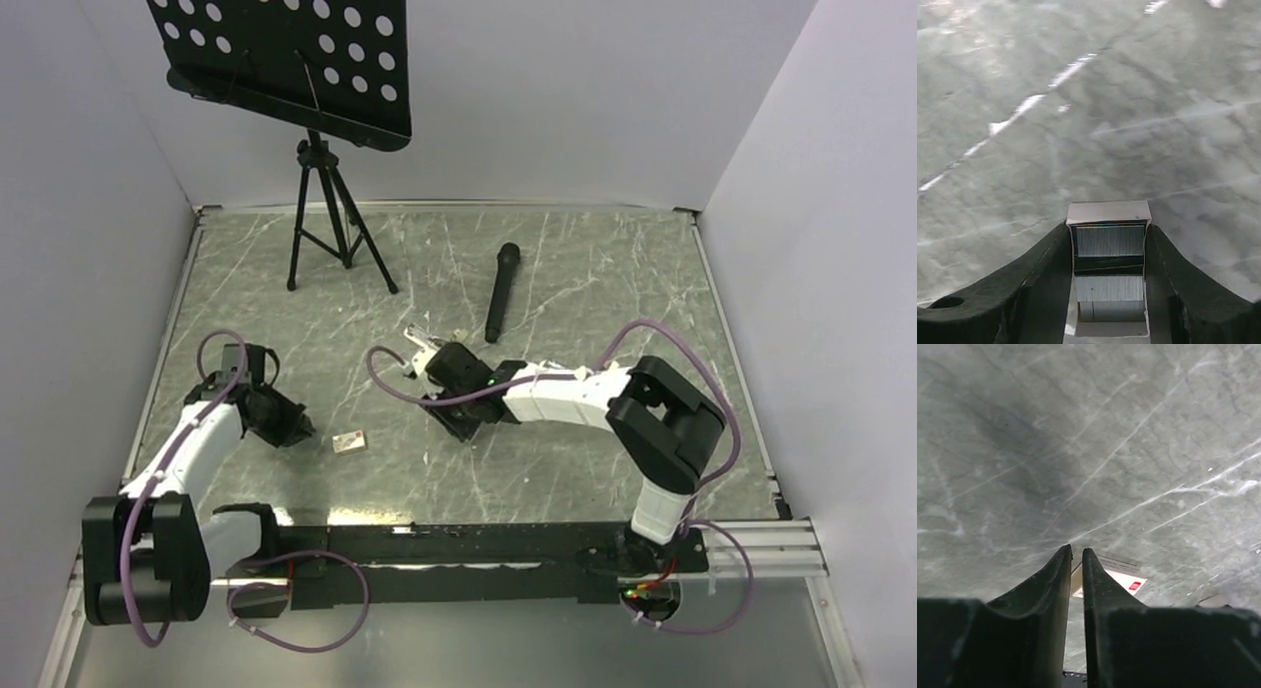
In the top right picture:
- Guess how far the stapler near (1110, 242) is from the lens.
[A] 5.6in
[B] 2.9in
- [A] 5.6in
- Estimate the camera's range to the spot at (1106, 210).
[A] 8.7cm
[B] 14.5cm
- [B] 14.5cm
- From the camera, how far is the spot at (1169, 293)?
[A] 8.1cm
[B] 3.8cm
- [A] 8.1cm
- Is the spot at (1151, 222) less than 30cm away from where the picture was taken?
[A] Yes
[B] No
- [A] Yes
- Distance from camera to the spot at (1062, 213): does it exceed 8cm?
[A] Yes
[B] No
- [A] Yes
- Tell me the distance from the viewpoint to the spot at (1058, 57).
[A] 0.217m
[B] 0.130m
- [B] 0.130m
